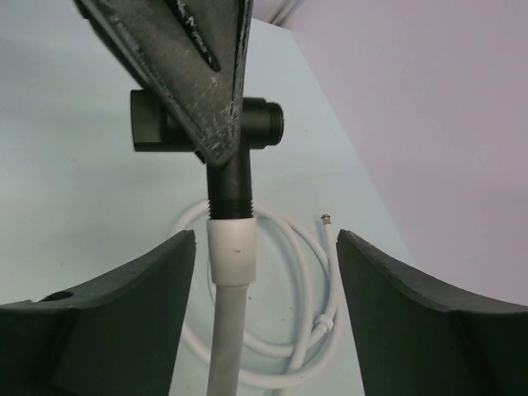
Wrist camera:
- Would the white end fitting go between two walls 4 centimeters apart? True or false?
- true
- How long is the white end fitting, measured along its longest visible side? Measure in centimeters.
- approx. 2.8 centimeters
